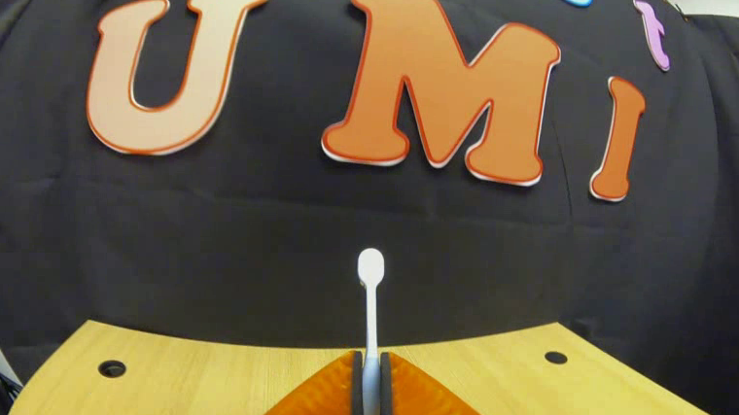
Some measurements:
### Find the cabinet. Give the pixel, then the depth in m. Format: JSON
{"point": null, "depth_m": null}

### Can you see the wooden desktop? Format: JSON
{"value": true}

### distance camera pixel column 508, row 407
(in m) Format: JSON
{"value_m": 0.376}

